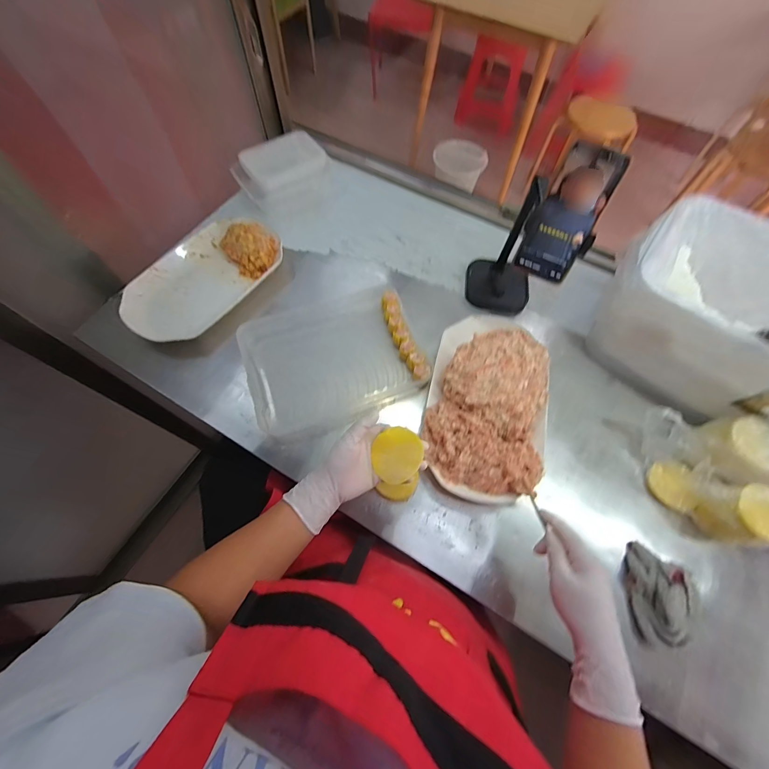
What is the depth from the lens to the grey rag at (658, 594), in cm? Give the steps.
Edge pixels: (647, 547), (647, 645)
True size across the line of sight ≈ 13.5 cm
Size in the image = 645 - 547 = 98 px
Focal length ≈ 350 px
Depth = focal length × true size / size in the image = 350 × 13.5 / 98 = 48.2 cm
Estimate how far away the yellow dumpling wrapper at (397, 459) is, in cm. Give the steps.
Edge pixels: (397, 426), (397, 484)
True size across the line of sight ≈ 7.7 cm
Size in the image = 484 - 426 = 58 px
Depth = focal length × true size / size in the image = 350 × 7.7 / 58 = 46.5 cm
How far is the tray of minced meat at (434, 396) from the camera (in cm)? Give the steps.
Edge pixels: (496, 316), (476, 504)
True size across the line of sight ≈ 30.9 cm
Size in the image = √((496 - 476)² + (504 - 316)²) = 189 px
Depth = focal length × true size / size in the image = 350 × 30.9 / 189 = 57.2 cm
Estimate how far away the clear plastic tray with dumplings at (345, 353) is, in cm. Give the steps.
Edge pixels: (247, 387), (415, 342)
True size across the line of sight ≈ 31.0 cm
Size in the image = √((415 - 247)² + (387 - 342)²) = 174 px
Depth = focal length × true size / size in the image = 350 × 31.0 / 174 = 62.4 cm
